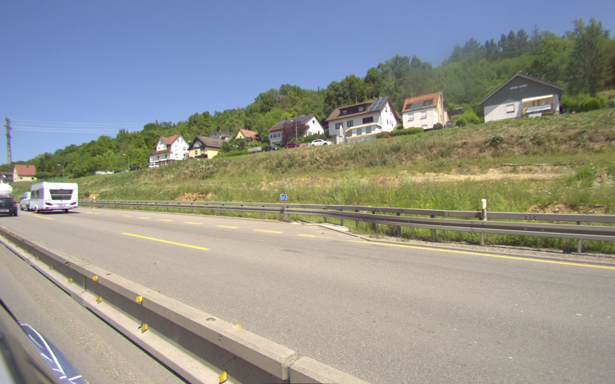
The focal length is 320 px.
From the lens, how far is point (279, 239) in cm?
1050

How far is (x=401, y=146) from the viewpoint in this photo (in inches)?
1659

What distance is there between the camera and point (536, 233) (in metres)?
7.47

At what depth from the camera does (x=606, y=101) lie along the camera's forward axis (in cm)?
4138

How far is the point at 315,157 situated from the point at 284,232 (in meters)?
38.3

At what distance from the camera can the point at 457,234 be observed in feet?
30.3

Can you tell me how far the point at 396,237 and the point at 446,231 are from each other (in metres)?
1.46

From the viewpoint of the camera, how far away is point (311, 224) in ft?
53.1

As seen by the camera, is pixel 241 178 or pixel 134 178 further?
pixel 134 178

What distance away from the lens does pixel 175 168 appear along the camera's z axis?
67.8 m

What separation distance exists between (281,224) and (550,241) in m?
11.1

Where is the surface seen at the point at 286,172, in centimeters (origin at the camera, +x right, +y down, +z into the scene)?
(-245, -277, 4913)

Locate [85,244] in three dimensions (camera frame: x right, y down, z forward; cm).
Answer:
(-673, 162, 991)

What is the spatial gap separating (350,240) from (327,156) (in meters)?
38.9

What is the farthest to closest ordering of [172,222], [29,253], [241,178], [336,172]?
[241,178] → [336,172] → [172,222] → [29,253]

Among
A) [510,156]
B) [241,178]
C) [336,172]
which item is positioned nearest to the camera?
[510,156]

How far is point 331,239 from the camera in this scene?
33.1 feet

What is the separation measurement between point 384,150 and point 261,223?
30.8m

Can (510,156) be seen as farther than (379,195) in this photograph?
Yes

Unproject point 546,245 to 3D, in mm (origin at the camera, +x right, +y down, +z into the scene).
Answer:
(5850, 1283, 7680)

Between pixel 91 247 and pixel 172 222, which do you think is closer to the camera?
pixel 91 247

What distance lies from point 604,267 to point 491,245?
7.70 ft

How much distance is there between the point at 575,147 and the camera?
102ft
